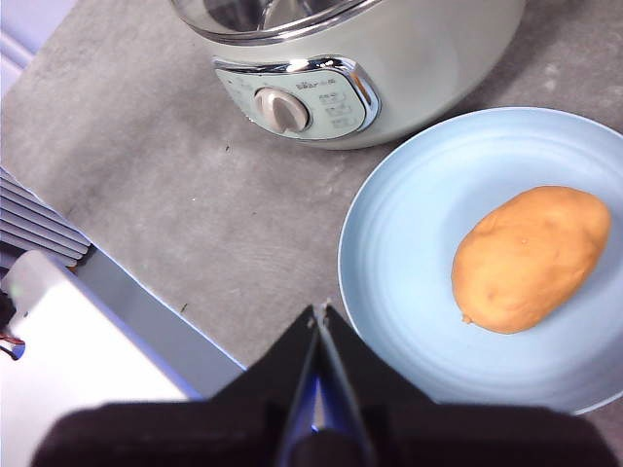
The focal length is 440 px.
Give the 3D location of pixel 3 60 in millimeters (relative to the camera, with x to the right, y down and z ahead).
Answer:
(-857, -466, 1185)

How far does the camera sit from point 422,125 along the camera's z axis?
0.324 metres

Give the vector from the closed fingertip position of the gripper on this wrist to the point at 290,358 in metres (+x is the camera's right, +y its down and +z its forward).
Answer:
(-0.006, 0.002, -0.038)

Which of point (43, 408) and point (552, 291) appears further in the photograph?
point (43, 408)

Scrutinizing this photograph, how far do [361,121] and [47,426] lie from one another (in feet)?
1.235

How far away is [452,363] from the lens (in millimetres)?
271

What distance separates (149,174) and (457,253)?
0.341 metres

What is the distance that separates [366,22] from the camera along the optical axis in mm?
243

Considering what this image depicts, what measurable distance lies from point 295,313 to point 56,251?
1.448m

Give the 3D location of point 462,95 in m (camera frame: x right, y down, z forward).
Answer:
(0.102, -0.097, 0.315)

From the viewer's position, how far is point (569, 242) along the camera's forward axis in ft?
0.729

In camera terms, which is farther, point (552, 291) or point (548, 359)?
point (548, 359)

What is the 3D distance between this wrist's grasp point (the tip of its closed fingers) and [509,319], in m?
0.141

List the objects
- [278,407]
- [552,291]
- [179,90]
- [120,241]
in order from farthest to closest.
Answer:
[179,90], [120,241], [552,291], [278,407]

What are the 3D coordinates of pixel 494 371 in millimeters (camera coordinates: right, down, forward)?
(103, 82, 261)

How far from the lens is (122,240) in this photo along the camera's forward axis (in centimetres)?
44.2

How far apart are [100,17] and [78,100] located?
0.517 feet

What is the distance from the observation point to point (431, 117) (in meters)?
0.316

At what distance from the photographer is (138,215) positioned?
0.447 meters

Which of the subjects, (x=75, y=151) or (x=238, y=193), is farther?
(x=75, y=151)

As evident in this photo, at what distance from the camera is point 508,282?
227mm

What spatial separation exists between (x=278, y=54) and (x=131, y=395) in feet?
0.963

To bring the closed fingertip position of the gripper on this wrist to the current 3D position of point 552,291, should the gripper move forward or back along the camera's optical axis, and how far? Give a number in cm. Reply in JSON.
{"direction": "forward", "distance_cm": 9.2}

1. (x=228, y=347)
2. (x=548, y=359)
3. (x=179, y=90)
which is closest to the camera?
(x=548, y=359)

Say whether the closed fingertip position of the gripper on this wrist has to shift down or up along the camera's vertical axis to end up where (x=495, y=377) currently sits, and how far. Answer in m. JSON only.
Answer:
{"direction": "down", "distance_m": 0.060}

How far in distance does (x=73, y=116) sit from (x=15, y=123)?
133 millimetres

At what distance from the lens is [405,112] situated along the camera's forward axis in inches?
11.98
